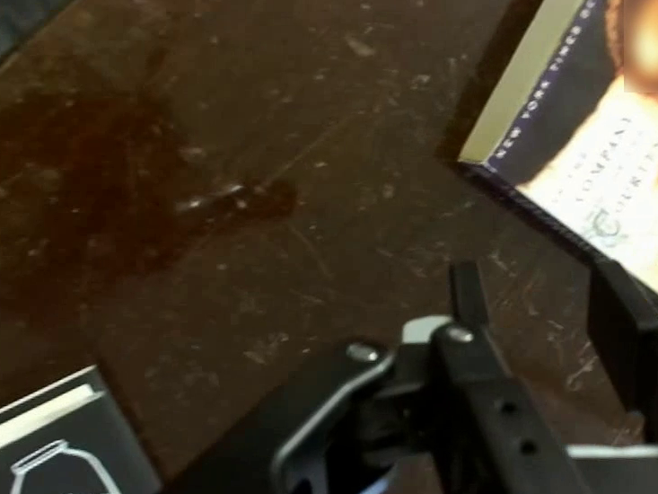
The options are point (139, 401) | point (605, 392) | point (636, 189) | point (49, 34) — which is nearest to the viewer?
point (49, 34)

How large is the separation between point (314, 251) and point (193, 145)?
2.42 inches

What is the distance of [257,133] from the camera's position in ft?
0.817

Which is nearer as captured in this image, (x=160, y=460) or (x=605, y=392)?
(x=160, y=460)

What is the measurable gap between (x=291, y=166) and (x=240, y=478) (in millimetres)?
174

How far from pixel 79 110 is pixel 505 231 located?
0.592 feet

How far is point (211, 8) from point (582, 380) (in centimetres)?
25.5

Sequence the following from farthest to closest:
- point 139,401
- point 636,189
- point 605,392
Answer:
point 605,392 > point 636,189 > point 139,401

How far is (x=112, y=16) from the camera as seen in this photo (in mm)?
226

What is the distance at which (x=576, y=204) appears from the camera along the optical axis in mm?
295

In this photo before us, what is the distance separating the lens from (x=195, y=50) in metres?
0.237

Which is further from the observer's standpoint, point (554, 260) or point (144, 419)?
point (554, 260)

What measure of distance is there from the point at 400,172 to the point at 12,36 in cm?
69.5

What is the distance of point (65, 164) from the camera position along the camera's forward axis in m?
0.231

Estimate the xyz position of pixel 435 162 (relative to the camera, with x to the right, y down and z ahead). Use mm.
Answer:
(46, -36, 277)

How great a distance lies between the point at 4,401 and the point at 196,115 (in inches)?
4.54

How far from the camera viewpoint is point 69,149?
0.755ft

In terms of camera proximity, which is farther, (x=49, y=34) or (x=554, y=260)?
(x=554, y=260)

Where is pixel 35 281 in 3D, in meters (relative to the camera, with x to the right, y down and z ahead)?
(-0.096, 0.011, 0.235)

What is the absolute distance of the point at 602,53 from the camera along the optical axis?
11.16 inches

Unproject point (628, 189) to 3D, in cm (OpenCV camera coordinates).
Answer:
(14.7, -2.8, 30.6)

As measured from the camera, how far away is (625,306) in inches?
5.74

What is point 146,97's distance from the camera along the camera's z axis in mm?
234
